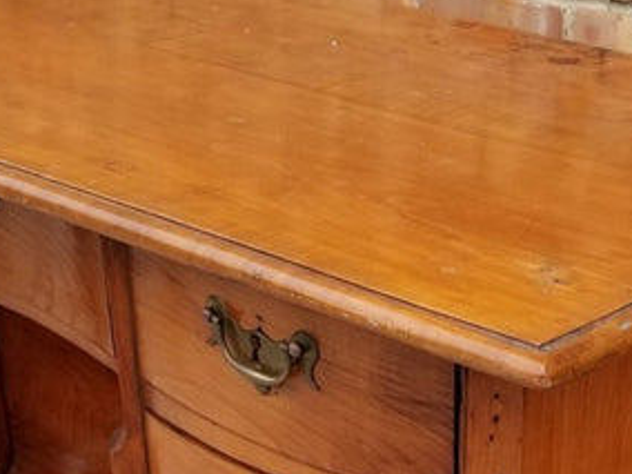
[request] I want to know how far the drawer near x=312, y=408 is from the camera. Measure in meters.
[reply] 1.94 meters
